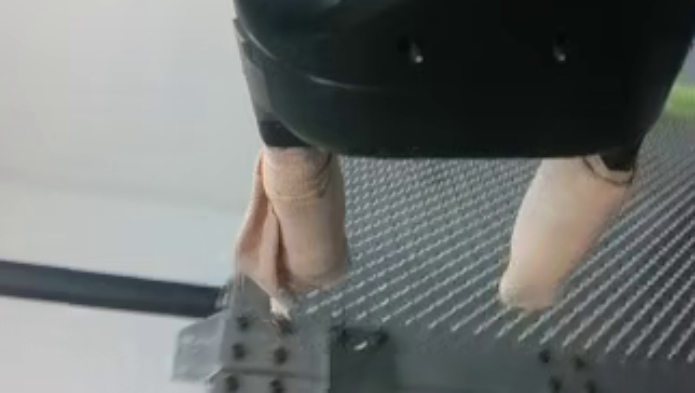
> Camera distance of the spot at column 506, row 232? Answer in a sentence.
The depth of the spot at column 506, row 232 is 68.9 centimetres.
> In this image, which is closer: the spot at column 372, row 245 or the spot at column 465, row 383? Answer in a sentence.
Of the spot at column 372, row 245 and the spot at column 465, row 383, nearest the camera position is the spot at column 465, row 383.
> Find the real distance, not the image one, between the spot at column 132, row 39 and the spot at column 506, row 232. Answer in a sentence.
The real-world distance between the spot at column 132, row 39 and the spot at column 506, row 232 is approximately 111.3 centimetres.
